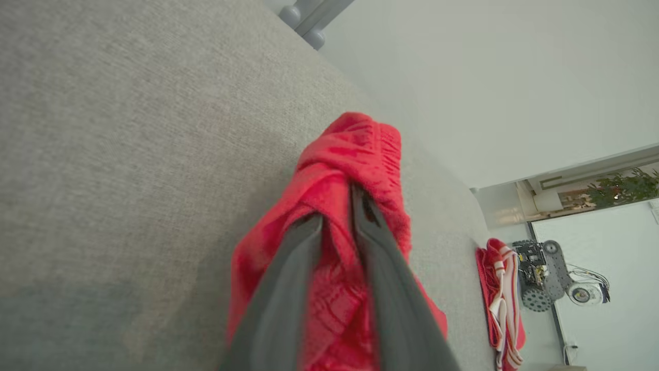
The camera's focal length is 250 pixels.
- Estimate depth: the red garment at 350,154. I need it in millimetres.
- It's roughly 105 millimetres from the lens.
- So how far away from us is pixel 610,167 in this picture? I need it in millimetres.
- 3022 millimetres from the camera.
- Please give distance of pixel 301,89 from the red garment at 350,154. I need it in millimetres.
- Around 140 millimetres.
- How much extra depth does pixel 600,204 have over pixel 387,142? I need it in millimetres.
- It's 2841 millimetres deeper.
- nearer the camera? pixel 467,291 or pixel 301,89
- Pixel 301,89 is closer to the camera.
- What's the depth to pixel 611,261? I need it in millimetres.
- Looks like 2627 millimetres.
